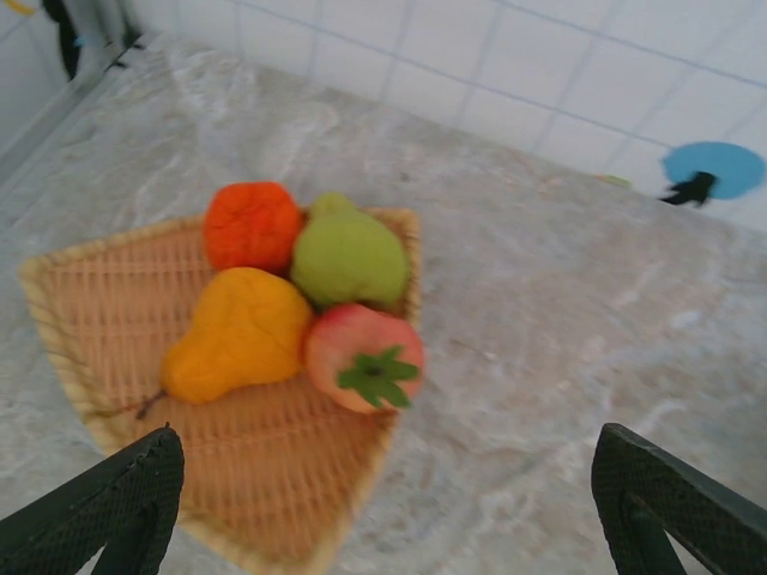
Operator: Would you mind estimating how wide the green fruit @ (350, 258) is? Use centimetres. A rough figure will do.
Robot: 6 cm
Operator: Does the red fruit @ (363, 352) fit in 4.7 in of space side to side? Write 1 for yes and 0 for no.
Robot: 1
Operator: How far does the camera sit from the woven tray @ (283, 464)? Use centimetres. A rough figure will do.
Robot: 24 cm
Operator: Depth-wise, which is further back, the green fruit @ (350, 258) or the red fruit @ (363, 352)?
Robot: the green fruit
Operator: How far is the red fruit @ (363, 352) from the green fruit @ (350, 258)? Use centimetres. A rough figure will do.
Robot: 6 cm
